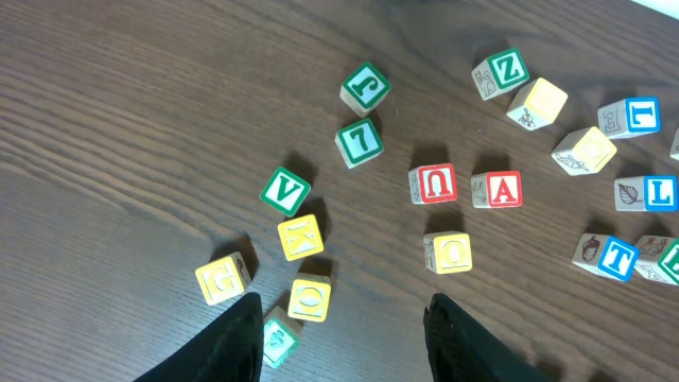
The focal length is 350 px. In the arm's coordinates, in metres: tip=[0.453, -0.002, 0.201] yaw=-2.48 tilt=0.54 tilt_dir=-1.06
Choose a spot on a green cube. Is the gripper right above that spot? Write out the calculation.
Green cube: pixel (286, 190)
Spot straight below the gripper: (319, 251)
Error right in the picture ~ -0.027 m
Error up in the picture ~ 0.047 m
Picture right, in the arm's axes = (cos(yaw), sin(yaw)) = (cos(-2.48), sin(-2.48)) = (-0.789, -0.614)
Picture up, in the arm's axes = (-sin(yaw), cos(yaw)) = (0.614, -0.789)
Move = error right * picture right + error up * picture up = -0.027 * (-0.789, -0.614) + 0.047 * (0.614, -0.789) = (0.050, -0.021) m
Goal = tip + move = (0.453, -0.002) + (0.050, -0.021) = (0.503, -0.023) m
Distance to move = sqrt(0.050**2 + (-0.021)**2) = 0.054 m
Lined up (within 0.02 m)? 0.054 >= 0.02, so no
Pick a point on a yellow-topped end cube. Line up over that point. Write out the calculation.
Yellow-topped end cube: pixel (447, 244)
Spot straight below the gripper: (319, 251)
Error right in the picture ~ 0.102 m
Error up in the picture ~ 0.006 m
Picture right, in the arm's axes = (cos(yaw), sin(yaw)) = (cos(-2.48), sin(-2.48)) = (-0.789, -0.614)
Picture up, in the arm's axes = (-sin(yaw), cos(yaw)) = (0.614, -0.789)
Move = error right * picture right + error up * picture up = 0.102 * (-0.789, -0.614) + 0.006 * (0.614, -0.789) = (-0.077, -0.067) m
Goal = tip + move = (0.453, -0.002) + (-0.077, -0.067) = (0.376, -0.069) m
Distance to move = sqrt((-0.077)**2 + (-0.067)**2) = 0.102 m
Already lined up (within 0.02 m)? 0.102 >= 0.02, so no
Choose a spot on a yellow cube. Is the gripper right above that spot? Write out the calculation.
Yellow cube: pixel (298, 229)
Spot straight below the gripper: (319, 251)
Error right in the picture ~ -0.016 m
Error up in the picture ~ 0.016 m
Picture right, in the arm's axes = (cos(yaw), sin(yaw)) = (cos(-2.48), sin(-2.48)) = (-0.789, -0.614)
Picture up, in the arm's axes = (-sin(yaw), cos(yaw)) = (0.614, -0.789)
Move = error right * picture right + error up * picture up = -0.016 * (-0.789, -0.614) + 0.016 * (0.614, -0.789) = (0.022, -0.003) m
Goal = tip + move = (0.453, -0.002) + (0.022, -0.003) = (0.475, -0.005) m
Distance to move = sqrt(0.022**2 + (-0.003)**2) = 0.022 m
Lined up (within 0.02 m)? 0.022 >= 0.02, so no
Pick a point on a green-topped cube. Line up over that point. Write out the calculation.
Green-topped cube: pixel (357, 138)
Spot straight below the gripper: (319, 251)
Error right in the picture ~ 0.028 m
Error up in the picture ~ 0.090 m
Picture right, in the arm's axes = (cos(yaw), sin(yaw)) = (cos(-2.48), sin(-2.48)) = (-0.789, -0.614)
Picture up, in the arm's axes = (-sin(yaw), cos(yaw)) = (0.614, -0.789)
Move = error right * picture right + error up * picture up = 0.028 * (-0.789, -0.614) + 0.090 * (0.614, -0.789) = (0.033, -0.088) m
Goal = tip + move = (0.453, -0.002) + (0.033, -0.088) = (0.486, -0.090) m
Distance to move = sqrt(0.033**2 + (-0.088)**2) = 0.094 m
Already lined up (within 0.02 m)? 0.094 >= 0.02, so no
